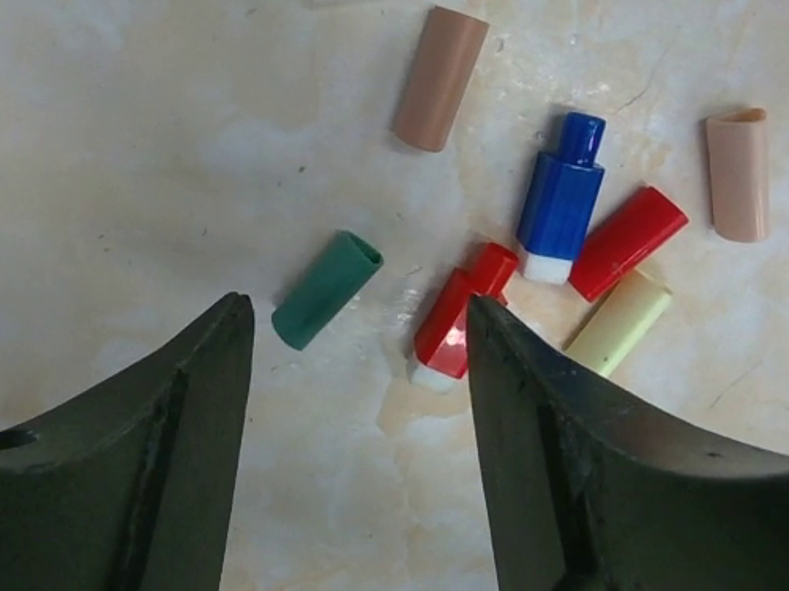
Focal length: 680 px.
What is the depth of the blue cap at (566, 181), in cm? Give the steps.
Actual span: about 3.3 cm
Edge pixels: (545, 256), (585, 115)
Span in pixels = sqrt((585 - 545)^2 + (256 - 115)^2) = 147 px
Depth = focal length * actual span / span in pixels = 680 * 3.3 / 147 = 15.3 cm
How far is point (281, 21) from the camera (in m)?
0.151
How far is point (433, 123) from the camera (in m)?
0.151
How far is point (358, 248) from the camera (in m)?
0.165
